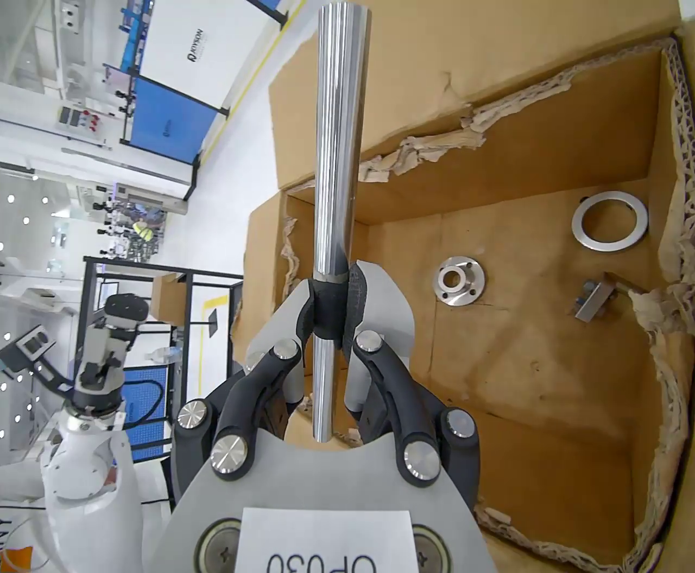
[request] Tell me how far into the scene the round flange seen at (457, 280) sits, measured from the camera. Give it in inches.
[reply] 11.4 inches
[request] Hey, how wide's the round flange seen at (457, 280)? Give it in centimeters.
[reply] 5.3 centimeters
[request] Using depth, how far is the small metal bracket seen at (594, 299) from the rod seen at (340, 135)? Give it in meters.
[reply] 0.247 meters
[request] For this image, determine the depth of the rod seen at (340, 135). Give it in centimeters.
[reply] 8.3 centimeters
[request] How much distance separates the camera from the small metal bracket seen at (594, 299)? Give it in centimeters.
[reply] 19.3 centimeters
